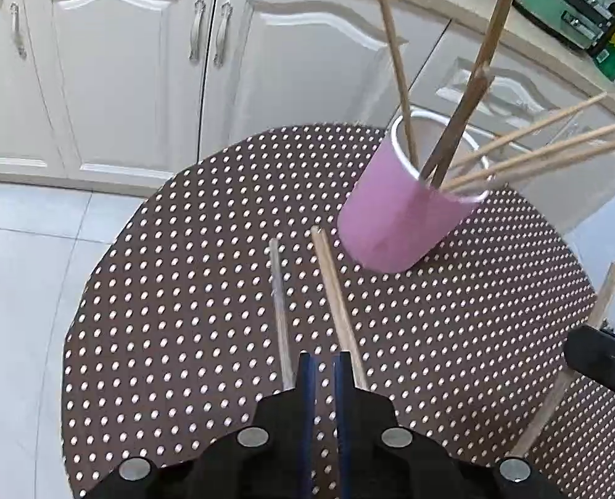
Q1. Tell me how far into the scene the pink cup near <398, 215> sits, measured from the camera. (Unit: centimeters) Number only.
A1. 23.8

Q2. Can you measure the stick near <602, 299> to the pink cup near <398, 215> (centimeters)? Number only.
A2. 13.9

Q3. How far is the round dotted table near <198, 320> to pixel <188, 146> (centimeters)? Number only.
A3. 68.8

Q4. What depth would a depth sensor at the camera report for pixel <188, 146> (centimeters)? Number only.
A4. 83.4

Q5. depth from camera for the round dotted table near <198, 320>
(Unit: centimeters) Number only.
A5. 24.3

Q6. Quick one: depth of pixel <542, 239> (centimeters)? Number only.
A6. 37.8

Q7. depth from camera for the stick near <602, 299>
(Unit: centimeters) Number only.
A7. 12.3

